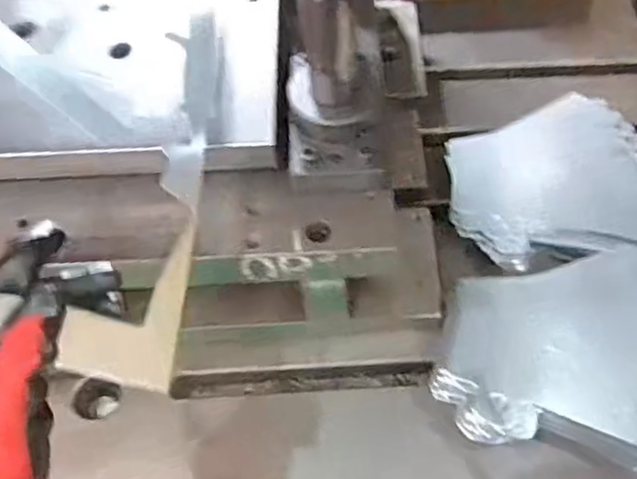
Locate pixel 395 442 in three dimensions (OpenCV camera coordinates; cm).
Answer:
(7.0, 18.4, 60.1)

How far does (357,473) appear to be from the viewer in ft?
1.960

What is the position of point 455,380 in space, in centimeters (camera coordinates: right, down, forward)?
(11.7, 11.9, 56.1)

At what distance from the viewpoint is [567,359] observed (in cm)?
56.3

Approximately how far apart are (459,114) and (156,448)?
48.4 cm

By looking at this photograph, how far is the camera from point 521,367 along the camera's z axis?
0.554m

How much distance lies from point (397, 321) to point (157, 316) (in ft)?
0.912

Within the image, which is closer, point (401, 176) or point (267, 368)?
point (267, 368)

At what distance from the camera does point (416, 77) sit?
0.762 metres

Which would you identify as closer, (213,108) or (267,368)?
(213,108)

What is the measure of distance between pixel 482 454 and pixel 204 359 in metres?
0.265

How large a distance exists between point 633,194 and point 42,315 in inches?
23.79

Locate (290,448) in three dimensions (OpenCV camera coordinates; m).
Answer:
(-0.024, 0.187, 0.603)

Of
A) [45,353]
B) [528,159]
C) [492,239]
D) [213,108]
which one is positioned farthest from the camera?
[528,159]

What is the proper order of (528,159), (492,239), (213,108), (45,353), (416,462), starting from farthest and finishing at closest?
1. (528,159)
2. (492,239)
3. (416,462)
4. (213,108)
5. (45,353)

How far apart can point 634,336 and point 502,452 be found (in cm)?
15.8

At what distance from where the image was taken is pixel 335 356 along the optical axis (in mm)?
634

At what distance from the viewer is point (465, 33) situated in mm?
918

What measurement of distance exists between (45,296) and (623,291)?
0.484m

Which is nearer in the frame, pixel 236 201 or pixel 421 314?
pixel 236 201

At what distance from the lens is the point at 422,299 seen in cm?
64.6

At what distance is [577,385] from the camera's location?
0.556 m

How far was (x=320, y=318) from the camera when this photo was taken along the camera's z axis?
63.3 centimetres
